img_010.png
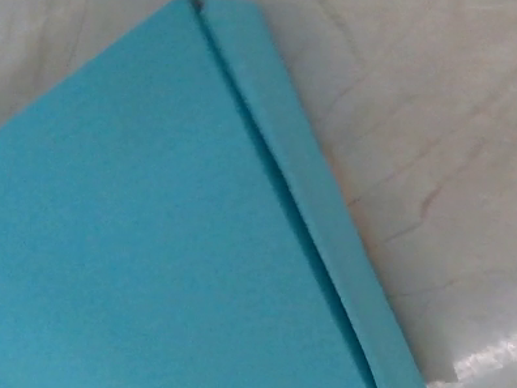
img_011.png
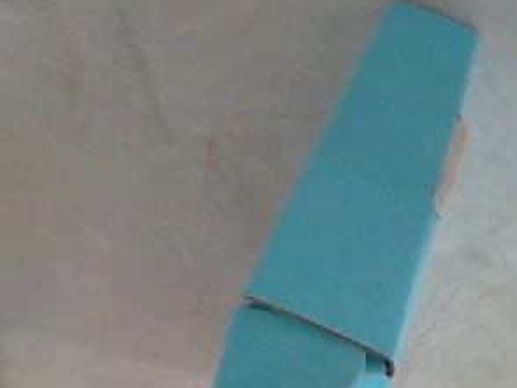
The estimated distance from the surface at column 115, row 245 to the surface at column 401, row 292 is twenty-two centimetres.
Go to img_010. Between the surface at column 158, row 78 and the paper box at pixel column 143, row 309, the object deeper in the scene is the paper box at pixel column 143, row 309.
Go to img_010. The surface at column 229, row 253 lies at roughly fourteen centimetres from the camera.
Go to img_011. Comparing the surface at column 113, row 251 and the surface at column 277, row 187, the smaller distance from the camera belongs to the surface at column 277, row 187.
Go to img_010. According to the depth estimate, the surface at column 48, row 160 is sixteen centimetres from the camera.
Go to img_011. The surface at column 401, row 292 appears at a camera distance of twelve centimetres.
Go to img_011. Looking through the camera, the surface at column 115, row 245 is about thirty-three centimetres away.
